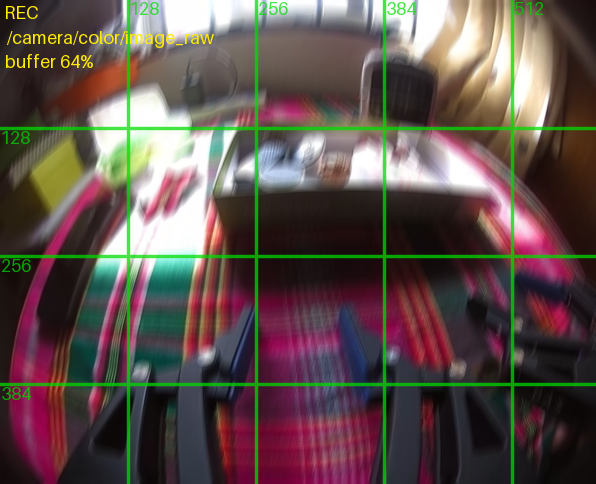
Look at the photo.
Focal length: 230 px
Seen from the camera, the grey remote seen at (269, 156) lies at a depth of 0.20 m.
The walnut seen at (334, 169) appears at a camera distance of 0.19 m.
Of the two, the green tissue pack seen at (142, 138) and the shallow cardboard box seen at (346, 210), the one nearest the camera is the shallow cardboard box.
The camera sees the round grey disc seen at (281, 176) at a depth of 0.17 m.
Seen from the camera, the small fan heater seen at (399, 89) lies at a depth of 0.24 m.
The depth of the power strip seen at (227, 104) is 0.37 m.
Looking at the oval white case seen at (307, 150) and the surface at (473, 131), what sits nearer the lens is the oval white case seen at (307, 150).
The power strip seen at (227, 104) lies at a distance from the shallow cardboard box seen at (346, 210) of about 0.38 m.
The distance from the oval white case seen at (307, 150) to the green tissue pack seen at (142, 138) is 0.23 m.
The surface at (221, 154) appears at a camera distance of 0.26 m.
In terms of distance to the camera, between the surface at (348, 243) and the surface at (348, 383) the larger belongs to the surface at (348, 243).
